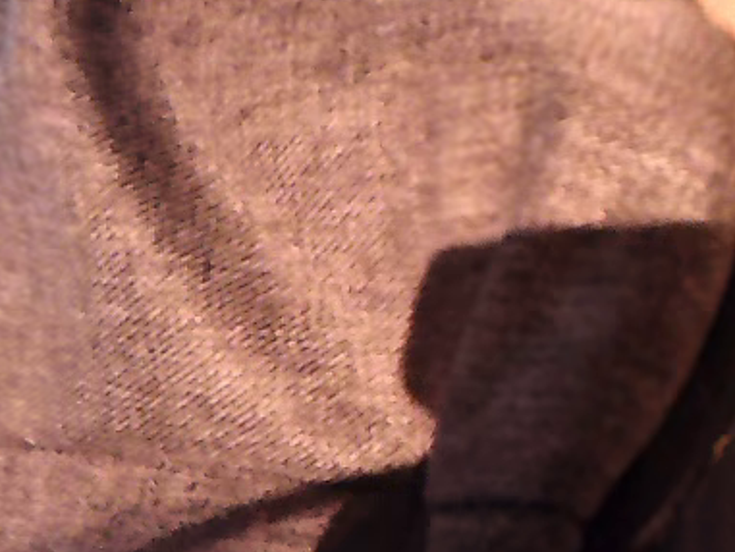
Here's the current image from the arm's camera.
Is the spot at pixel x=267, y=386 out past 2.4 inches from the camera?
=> Yes
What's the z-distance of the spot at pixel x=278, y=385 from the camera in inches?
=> Maybe 5.0 inches.
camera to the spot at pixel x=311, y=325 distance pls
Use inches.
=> I'd say 4.9 inches.
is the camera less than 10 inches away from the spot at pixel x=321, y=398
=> Yes
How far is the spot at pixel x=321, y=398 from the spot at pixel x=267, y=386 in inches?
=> Best guess: 0.3 inches.
